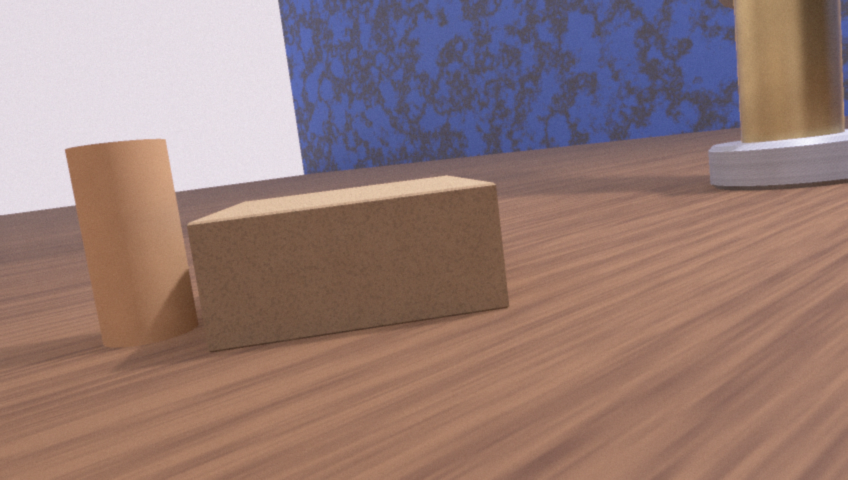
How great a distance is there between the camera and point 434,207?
0.226 meters

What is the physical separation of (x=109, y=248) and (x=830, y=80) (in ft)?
1.630

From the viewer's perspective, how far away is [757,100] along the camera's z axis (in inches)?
19.57

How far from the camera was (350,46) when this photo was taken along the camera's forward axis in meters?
4.444

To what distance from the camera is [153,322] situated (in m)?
0.248

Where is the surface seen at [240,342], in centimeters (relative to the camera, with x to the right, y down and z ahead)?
(-6.4, 3.6, 22.5)

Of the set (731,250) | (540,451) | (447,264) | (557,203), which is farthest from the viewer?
(557,203)

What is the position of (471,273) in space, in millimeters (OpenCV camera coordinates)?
(17, 12, 231)

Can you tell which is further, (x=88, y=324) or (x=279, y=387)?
(x=88, y=324)

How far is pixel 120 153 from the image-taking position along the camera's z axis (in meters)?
0.239

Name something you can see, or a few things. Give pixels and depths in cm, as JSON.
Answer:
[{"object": "box", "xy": [348, 260], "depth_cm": 22.5}]

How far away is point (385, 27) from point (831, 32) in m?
3.879

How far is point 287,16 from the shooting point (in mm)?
5006

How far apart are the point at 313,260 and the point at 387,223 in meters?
0.029

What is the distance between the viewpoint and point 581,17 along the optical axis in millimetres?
3007

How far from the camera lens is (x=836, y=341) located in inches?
6.37

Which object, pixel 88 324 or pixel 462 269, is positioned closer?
pixel 462 269
